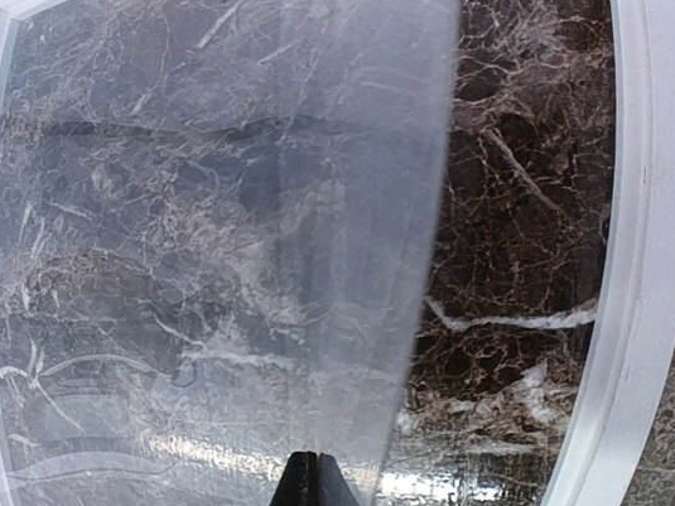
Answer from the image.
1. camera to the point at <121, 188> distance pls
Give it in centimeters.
15.9 centimeters
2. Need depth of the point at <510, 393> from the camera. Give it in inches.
4.6 inches
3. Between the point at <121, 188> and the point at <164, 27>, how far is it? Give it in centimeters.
6.9 centimeters
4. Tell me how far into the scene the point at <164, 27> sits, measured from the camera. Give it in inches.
5.8 inches
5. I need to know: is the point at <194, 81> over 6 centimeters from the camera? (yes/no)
yes
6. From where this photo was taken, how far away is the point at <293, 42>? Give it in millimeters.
132 millimeters
